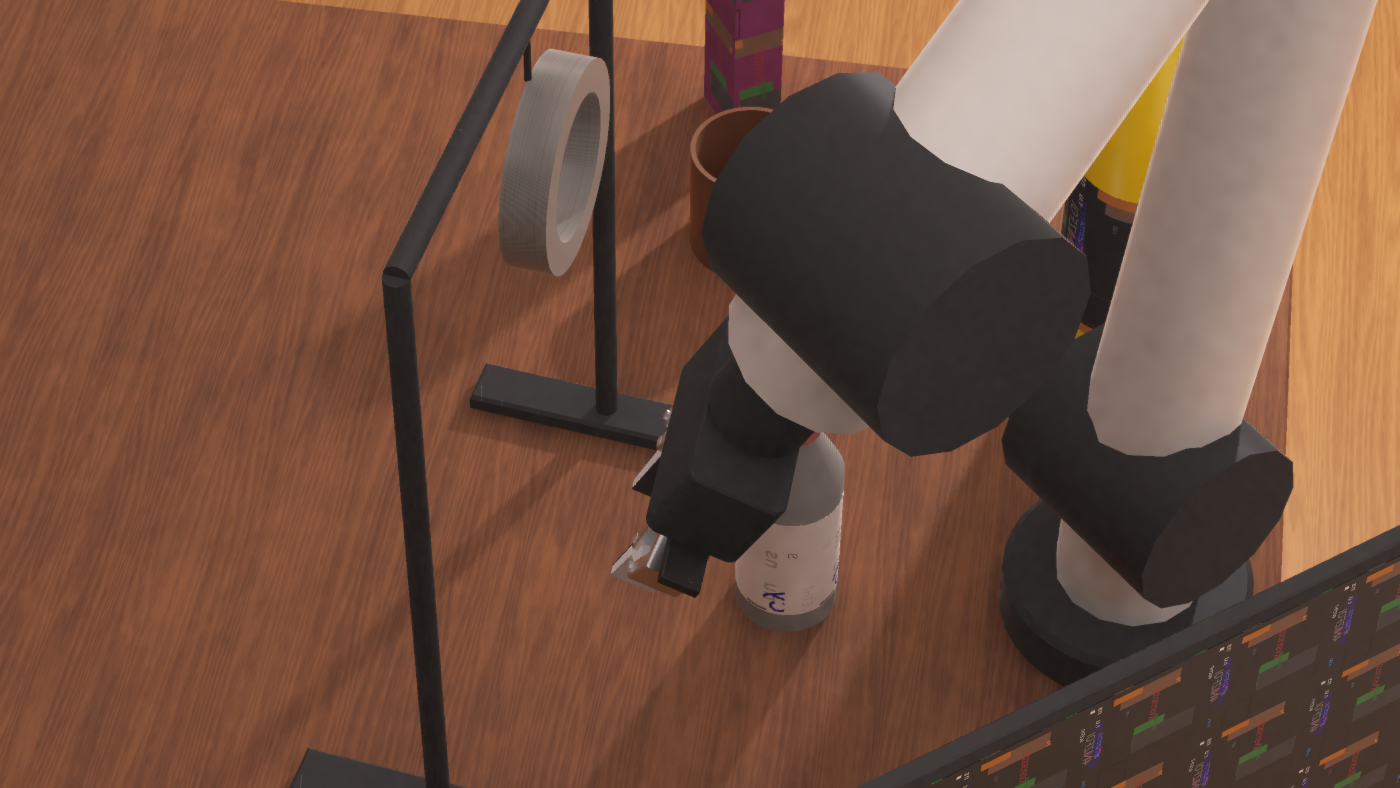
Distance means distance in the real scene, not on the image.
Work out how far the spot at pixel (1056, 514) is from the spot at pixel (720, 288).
~0.28m
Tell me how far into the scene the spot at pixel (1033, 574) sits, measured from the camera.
~1.79m
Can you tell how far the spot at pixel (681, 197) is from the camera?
~2.04m
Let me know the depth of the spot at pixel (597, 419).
~1.90m
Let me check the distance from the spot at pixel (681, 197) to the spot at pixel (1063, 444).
~0.42m
